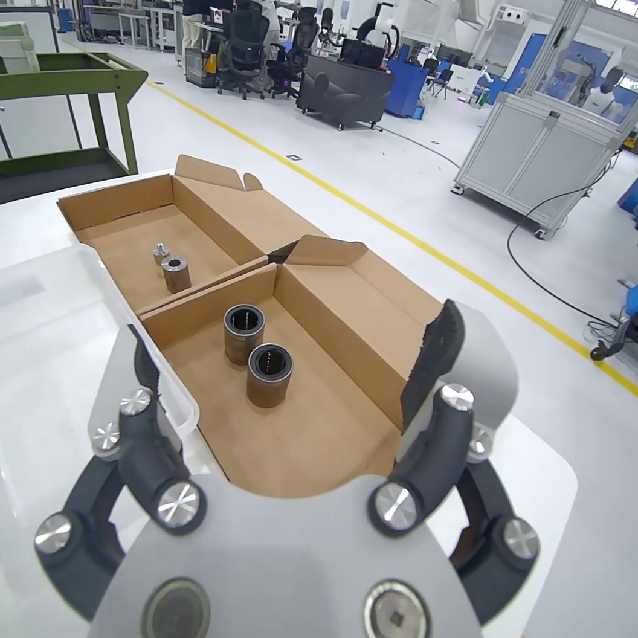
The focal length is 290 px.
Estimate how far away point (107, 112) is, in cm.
251.8
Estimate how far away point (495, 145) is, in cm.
234.5
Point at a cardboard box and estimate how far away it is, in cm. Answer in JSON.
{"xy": [349, 319], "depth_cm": 40.8}
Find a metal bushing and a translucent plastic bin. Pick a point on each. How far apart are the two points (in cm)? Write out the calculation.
Metal bushing: pixel (271, 366), depth ~ 35.7 cm
Translucent plastic bin: pixel (19, 342), depth ~ 37.4 cm
Difference across the image ~ 34.6 cm
Depth difference = 37.4 - 35.7 = 1.7 cm
Straight-line distance = sqrt(difference across the image**2 + depth difference**2) = sqrt(34.6**2 + 1.7**2) = 34.6 cm
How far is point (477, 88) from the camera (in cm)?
639.3
